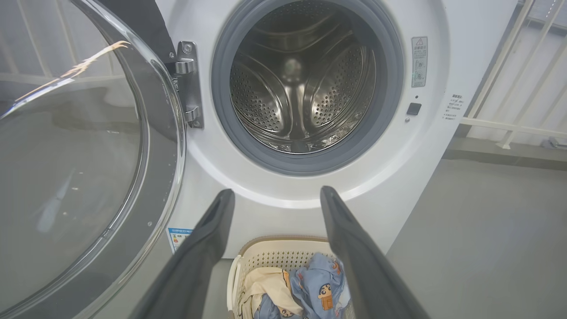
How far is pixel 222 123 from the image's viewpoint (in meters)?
0.38

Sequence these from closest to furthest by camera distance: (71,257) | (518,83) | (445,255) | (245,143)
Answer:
(71,257)
(245,143)
(445,255)
(518,83)

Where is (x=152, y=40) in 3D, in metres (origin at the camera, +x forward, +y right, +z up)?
(0.252, -0.151, 0.131)

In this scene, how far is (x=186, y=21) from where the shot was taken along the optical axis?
0.994 feet

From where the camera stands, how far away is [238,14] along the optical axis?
0.30 meters

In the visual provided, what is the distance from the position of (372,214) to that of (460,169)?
0.96 meters

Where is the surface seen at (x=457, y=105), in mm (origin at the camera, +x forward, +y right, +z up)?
(371, 305, 83)

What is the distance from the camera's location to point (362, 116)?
0.43 meters

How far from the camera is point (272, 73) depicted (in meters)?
0.66

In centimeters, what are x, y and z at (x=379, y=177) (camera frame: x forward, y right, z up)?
(45.6, 20.4, -5.1)

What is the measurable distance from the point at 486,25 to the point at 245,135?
16.35 inches

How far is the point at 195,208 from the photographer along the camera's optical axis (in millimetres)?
462

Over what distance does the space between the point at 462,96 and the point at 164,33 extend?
46.5cm

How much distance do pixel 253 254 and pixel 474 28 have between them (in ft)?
1.86

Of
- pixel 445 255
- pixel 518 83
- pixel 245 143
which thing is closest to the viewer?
pixel 245 143

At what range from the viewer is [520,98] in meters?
1.11

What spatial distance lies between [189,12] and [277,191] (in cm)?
34.8

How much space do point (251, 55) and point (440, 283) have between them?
31.76 inches

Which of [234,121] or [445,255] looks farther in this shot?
[445,255]

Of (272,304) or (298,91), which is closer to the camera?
(272,304)

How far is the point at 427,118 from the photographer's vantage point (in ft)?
1.30

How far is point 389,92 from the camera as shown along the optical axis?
371 millimetres

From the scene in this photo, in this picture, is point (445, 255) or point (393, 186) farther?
point (445, 255)
